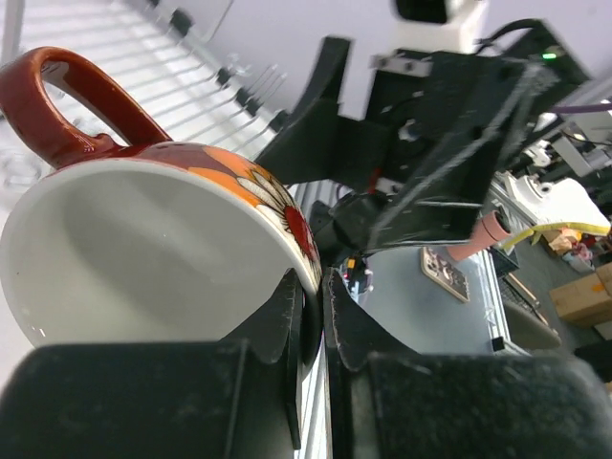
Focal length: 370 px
Tell me the distance from the viewpoint to the surface at (227, 123). Round it. Say it as you would aloud. Sixty-three centimetres.
Find the distance between the surface at (406, 327) and the camera. Round it. Say it as you would aloud. Sixty-five centimetres.
how much further is the surface at (598, 81) than the surface at (58, 177) from the cam
Round it. Say it as you would aloud. Fifty-three centimetres.
From this vantage point, how far off is the surface at (295, 233)? Round it. Say it as you would aloud. Twelve centimetres.
Give me the range from the camera to the surface at (132, 158). Round it. Say it as you would aloud. Eleven centimetres.
Work out how far the surface at (189, 264) is from the camera's viewpoint. Round it. Say it as you would aloud. Eighteen centimetres.
Tell me how far it is between the surface at (58, 177) and the surface at (227, 123). Round it. Say it as you would aloud. Fifty-five centimetres.
